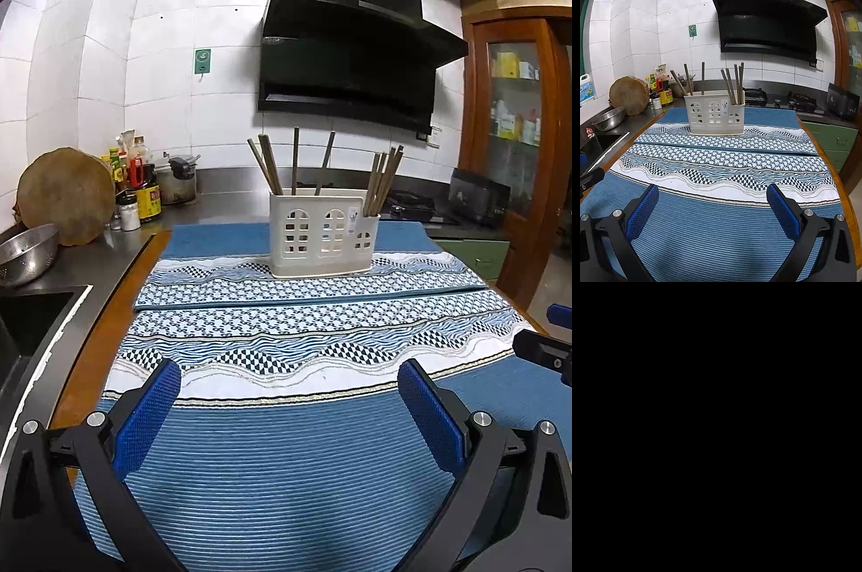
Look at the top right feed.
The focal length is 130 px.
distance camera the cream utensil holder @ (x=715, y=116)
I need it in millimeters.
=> 428 mm
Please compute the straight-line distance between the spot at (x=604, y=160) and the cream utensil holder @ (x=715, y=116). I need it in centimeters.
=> 48.3 cm
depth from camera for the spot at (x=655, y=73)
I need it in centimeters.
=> 103.0 cm
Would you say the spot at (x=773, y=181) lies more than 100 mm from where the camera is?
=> Yes
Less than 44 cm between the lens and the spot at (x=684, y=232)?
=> Yes
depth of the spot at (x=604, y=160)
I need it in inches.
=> 15.3 in
